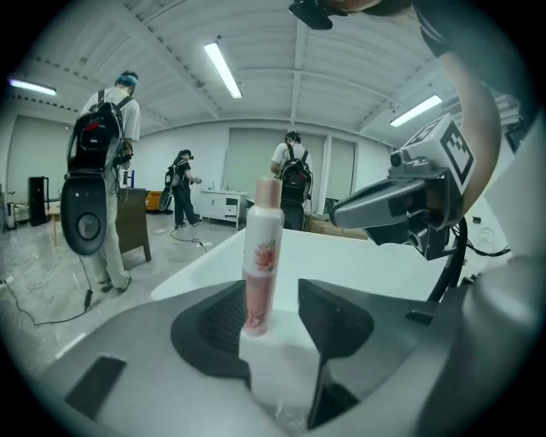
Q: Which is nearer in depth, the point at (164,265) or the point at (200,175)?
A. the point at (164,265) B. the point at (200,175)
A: A.
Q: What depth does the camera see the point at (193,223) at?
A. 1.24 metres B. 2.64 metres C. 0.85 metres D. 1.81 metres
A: B.
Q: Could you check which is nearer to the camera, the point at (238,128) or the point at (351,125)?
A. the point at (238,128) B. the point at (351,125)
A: B.
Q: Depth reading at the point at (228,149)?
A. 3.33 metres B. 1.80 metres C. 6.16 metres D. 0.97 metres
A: A.
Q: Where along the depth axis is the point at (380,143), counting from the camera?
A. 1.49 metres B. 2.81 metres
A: B.
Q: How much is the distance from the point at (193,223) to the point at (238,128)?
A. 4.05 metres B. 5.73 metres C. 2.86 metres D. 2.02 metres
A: C.
